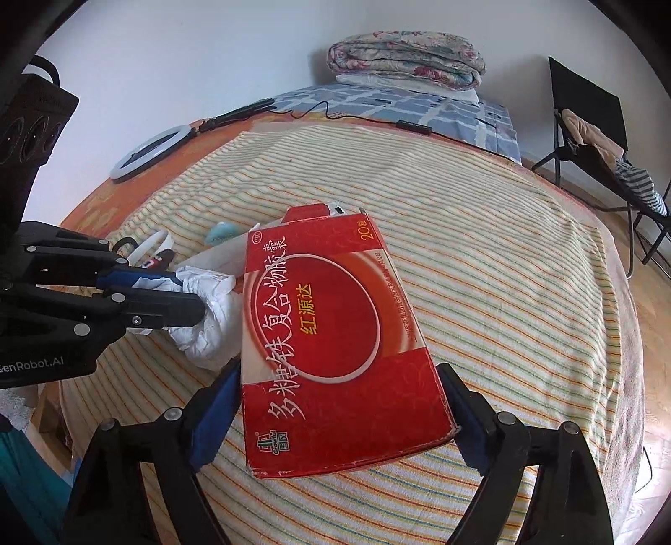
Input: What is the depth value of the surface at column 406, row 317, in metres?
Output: 0.10 metres from the camera.
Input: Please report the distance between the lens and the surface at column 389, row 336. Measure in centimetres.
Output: I'd estimate 10 centimetres.
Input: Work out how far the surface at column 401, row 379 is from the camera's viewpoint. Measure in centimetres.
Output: It's about 9 centimetres away.
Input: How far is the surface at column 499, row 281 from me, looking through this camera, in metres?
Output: Roughly 0.17 metres from the viewpoint.
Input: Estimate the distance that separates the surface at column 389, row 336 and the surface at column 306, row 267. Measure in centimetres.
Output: About 5 centimetres apart.
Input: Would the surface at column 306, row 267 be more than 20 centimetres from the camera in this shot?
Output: no
